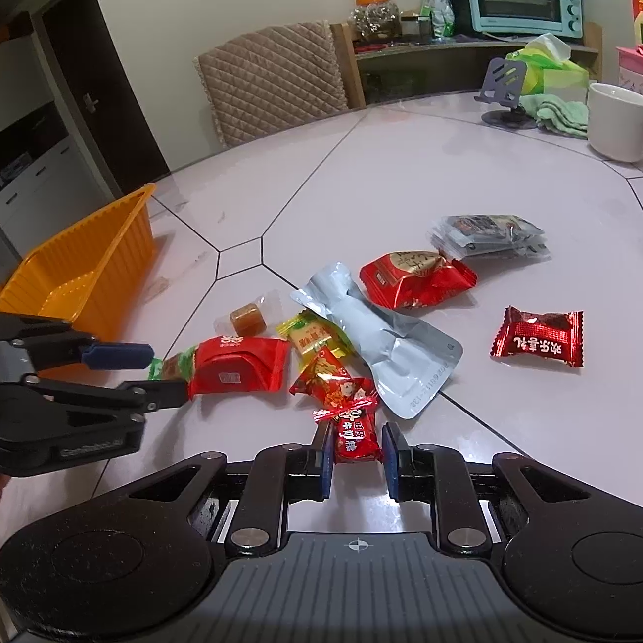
Of the red candy seen at (354, 423) and the large red packet seen at (228, 365), the more distant from the viewpoint is the large red packet.
A grasp on the large red packet seen at (228, 365) requires a jaw opening of about 3.4 cm.
Seen from the camera, the red-wrapped candy seen at (555, 336) lies at a depth of 19.2 cm.
